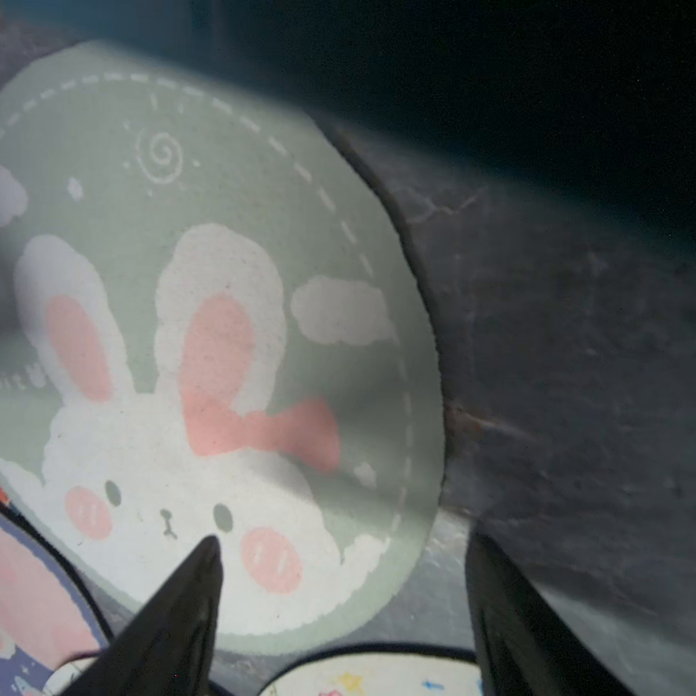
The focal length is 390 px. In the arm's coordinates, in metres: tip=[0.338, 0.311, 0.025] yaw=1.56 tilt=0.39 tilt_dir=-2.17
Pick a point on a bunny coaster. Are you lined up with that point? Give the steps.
Bunny coaster: at (179, 310)
Where the gripper would land: (355, 532)
Gap right in the picture ≈ -0.050 m
Gap up in the picture ≈ 0.054 m
Picture right, in the arm's axes = (cos(yaw), sin(yaw)) = (cos(1.56), sin(1.56)) = (0.011, 1.000)
Picture up, in the arm's axes = (-sin(yaw), cos(yaw)) = (-1.000, 0.011)
Move = gap right × picture right + gap up × picture up = -0.050 × (0.011, 1.000) + 0.054 × (-1.000, 0.011) = (-0.055, -0.049) m
Target = tip + move = (0.338, 0.311) + (-0.055, -0.049) = (0.283, 0.262) m
Length of the move = √((-0.055)² + (-0.049)²) = 0.074 m
Lined up (within 0.02 m)? 0.074 ≥ 0.02, so no
